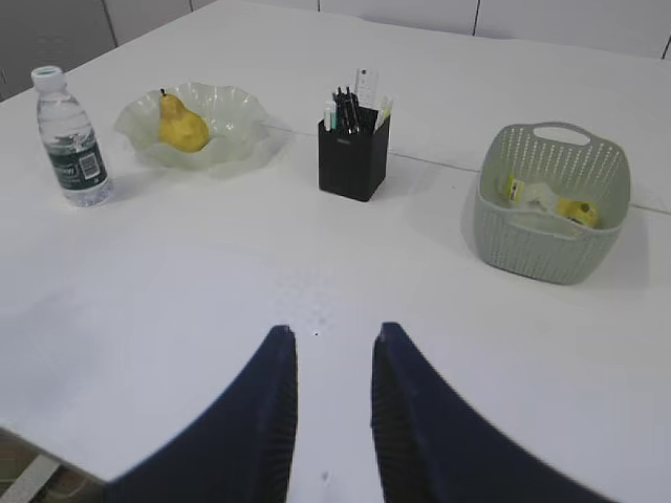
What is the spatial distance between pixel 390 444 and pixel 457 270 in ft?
1.684

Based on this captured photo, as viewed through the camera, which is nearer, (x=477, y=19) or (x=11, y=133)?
(x=11, y=133)

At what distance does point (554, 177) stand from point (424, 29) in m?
0.652

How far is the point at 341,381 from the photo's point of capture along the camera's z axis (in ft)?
1.574

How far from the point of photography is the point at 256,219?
2.194 ft

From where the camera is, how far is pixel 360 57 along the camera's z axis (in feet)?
3.563

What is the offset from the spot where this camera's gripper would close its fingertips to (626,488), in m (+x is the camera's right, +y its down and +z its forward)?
(0.228, 0.177, 0.284)

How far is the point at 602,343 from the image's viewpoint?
0.515 m

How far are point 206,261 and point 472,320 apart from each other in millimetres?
308

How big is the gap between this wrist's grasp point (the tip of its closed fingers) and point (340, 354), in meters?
0.394

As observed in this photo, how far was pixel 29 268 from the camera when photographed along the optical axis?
1.959 feet

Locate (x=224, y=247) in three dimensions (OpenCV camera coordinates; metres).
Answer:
(-0.137, 0.020, 0.625)

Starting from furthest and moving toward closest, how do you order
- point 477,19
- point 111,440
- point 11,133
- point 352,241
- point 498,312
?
point 477,19, point 11,133, point 352,241, point 498,312, point 111,440

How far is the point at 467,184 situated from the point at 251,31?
727mm

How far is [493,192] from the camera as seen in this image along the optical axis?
2.196 feet

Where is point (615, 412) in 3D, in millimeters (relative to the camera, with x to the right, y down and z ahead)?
(245, 160, 457)

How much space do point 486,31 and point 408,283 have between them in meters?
0.838

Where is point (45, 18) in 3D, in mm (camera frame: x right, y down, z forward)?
(-875, -640, 1555)

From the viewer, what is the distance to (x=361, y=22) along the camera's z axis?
124.4cm

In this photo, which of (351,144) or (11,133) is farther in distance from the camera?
(11,133)

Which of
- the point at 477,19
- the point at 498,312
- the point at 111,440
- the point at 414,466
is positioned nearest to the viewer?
the point at 414,466

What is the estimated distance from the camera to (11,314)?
1.787 ft

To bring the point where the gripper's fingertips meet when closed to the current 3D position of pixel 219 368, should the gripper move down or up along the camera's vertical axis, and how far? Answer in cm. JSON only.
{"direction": "down", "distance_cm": 10.5}

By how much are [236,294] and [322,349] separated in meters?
0.121

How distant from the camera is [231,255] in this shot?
614 mm

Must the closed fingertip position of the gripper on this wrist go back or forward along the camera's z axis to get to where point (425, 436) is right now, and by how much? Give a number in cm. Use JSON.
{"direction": "back", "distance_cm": 4.7}

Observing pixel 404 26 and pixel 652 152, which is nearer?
pixel 652 152
